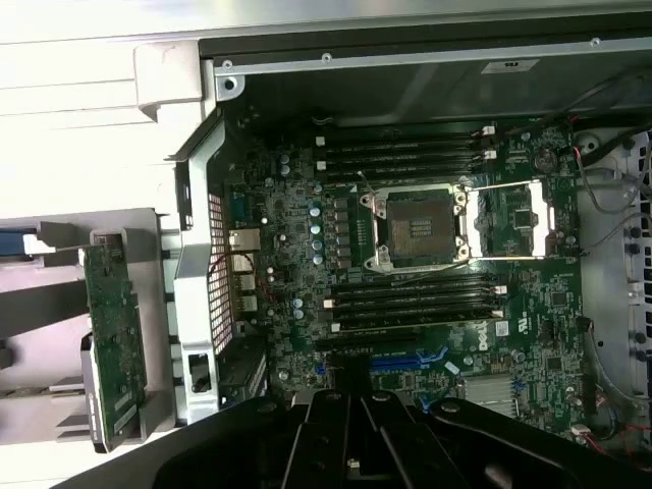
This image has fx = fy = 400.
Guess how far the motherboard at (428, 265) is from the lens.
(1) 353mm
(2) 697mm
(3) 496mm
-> (1) 353mm
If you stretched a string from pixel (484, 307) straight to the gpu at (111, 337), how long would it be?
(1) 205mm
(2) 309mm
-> (2) 309mm
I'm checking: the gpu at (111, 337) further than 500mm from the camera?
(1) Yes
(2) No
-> (2) No
